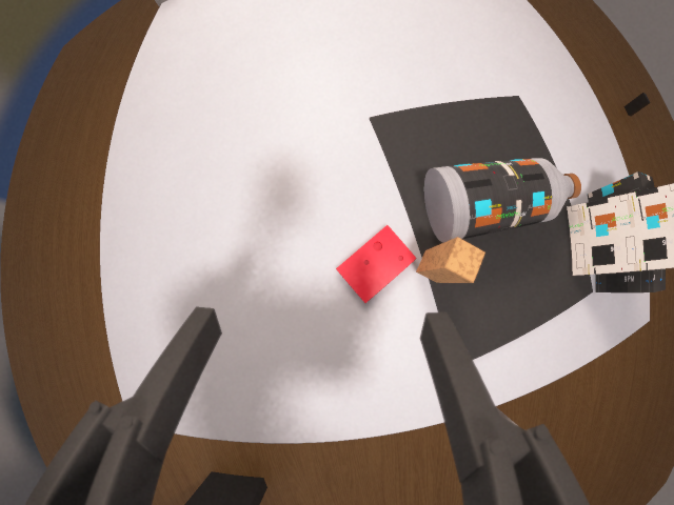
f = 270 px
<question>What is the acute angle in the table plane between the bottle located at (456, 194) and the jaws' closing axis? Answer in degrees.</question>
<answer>11</answer>
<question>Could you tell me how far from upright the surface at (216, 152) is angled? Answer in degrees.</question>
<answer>90</answer>
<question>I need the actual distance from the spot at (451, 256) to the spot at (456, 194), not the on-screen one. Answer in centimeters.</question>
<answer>6</answer>
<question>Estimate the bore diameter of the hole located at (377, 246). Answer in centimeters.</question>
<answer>1</answer>
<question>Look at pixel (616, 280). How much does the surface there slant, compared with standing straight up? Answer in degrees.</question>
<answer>0</answer>
